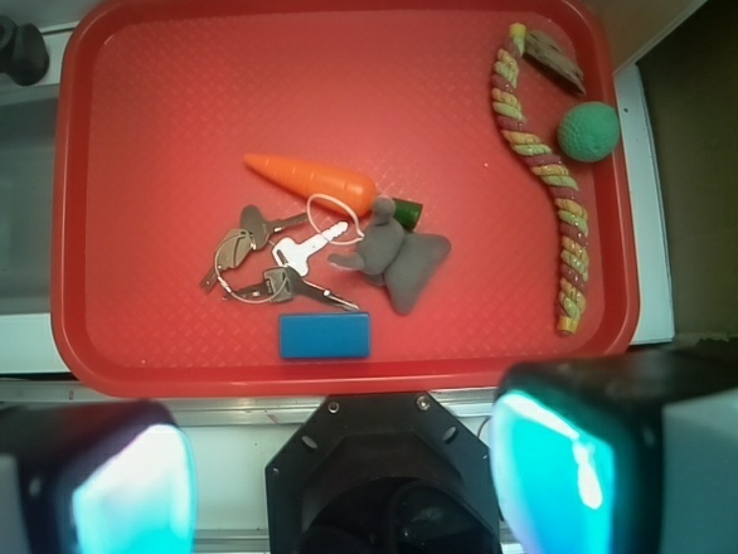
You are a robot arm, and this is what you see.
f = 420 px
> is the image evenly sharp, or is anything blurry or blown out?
The tray area is fairly sharp, but the gripper parts at the bottom are blurry with bright cyan glare.
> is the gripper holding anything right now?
No, the gripper looks open with nothing between its fingers.
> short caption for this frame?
Assorted small items on a tray
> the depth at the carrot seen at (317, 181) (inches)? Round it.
12
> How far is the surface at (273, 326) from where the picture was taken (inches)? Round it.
12
